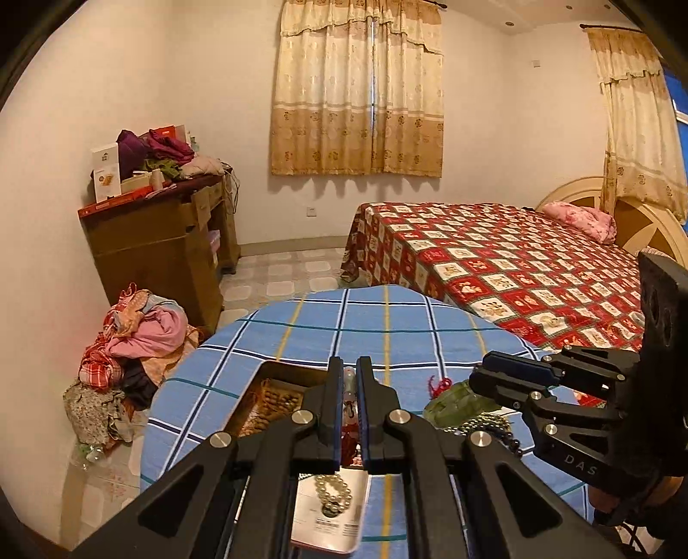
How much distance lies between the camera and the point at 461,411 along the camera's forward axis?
0.536ft

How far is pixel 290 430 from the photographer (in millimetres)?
72

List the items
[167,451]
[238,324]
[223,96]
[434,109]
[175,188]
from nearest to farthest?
[167,451]
[238,324]
[175,188]
[223,96]
[434,109]

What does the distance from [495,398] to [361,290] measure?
1.340 feet

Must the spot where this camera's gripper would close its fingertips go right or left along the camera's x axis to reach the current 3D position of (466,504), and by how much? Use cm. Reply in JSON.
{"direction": "right", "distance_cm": 3.4}

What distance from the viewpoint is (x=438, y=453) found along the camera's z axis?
0.061 m

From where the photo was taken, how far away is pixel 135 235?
870mm

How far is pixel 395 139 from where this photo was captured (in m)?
1.897

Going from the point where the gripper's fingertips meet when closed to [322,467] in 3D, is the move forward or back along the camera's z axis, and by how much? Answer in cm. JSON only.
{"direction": "back", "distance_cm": 6.4}

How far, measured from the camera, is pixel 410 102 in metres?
1.747

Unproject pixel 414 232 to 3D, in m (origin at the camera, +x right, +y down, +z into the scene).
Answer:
(0.246, -0.232, 0.926)

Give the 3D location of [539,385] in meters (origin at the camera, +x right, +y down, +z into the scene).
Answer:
(0.115, 0.053, 0.121)

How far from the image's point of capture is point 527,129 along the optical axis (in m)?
1.776

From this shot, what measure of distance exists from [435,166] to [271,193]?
1470mm

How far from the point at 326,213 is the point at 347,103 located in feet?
3.240

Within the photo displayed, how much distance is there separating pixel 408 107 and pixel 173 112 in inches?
76.97

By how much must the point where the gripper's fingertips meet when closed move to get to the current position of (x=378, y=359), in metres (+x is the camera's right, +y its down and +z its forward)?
(0.045, 0.056, 0.246)

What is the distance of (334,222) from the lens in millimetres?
2285

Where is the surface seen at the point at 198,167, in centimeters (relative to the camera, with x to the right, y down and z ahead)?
(-83.7, -72.7, 119.0)

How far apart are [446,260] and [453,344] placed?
1.270 feet

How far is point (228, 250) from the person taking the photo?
6.015 ft

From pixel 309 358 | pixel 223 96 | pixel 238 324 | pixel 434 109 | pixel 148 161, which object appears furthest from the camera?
pixel 434 109

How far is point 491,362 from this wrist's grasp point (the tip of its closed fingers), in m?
0.108

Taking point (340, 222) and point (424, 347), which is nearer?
point (424, 347)

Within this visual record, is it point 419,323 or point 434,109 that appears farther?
point 434,109

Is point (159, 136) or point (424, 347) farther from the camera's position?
point (159, 136)
